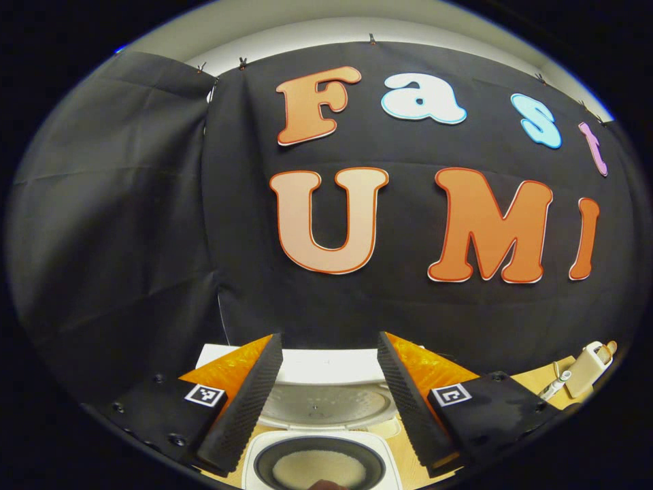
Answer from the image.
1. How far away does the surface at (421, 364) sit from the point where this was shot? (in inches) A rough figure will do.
4 inches
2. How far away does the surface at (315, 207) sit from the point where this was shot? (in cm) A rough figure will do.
59 centimeters
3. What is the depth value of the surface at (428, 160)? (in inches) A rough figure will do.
18 inches
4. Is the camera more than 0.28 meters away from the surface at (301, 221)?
yes
